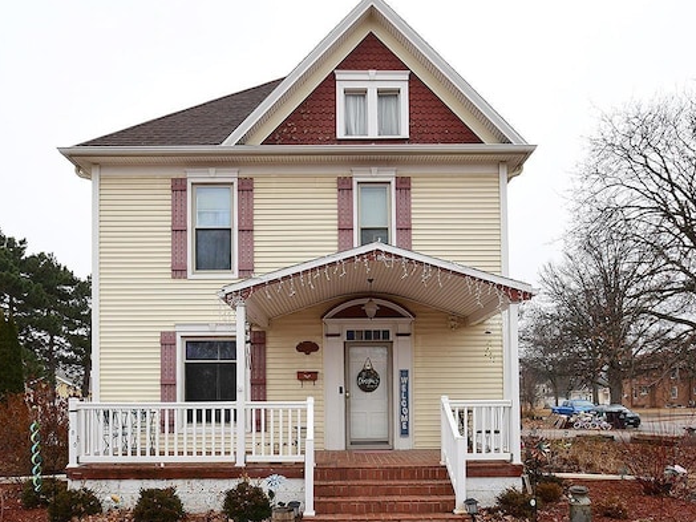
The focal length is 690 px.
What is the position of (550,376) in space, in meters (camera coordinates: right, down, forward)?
(12.78, 7.30, 43.98)

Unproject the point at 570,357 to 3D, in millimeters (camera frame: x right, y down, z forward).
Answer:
(10307, 4500, 32341)

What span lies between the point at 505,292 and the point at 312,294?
3.06 metres

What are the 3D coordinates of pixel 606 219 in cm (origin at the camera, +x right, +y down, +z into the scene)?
(713, -114, 1938)

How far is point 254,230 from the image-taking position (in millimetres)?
11821

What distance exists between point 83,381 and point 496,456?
2616 cm

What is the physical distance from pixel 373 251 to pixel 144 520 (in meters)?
4.43

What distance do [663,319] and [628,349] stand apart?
1.64 meters

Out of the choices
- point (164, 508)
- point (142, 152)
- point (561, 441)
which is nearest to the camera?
point (164, 508)

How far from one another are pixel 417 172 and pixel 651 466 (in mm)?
5964

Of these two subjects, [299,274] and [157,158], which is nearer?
[299,274]

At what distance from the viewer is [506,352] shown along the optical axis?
11167 millimetres

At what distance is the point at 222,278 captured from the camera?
11656mm

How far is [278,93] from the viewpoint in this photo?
11.7 metres

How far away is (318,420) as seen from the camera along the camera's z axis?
37.7ft

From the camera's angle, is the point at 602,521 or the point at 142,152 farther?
the point at 142,152

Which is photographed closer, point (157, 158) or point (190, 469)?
point (190, 469)

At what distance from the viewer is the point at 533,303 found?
4140cm

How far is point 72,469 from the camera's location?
921cm

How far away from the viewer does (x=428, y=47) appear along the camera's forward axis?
39.2ft

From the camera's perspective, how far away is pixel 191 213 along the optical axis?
464 inches

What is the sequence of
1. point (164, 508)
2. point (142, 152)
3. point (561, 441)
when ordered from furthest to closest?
point (561, 441) → point (142, 152) → point (164, 508)

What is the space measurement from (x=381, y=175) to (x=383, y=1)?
2.98 metres
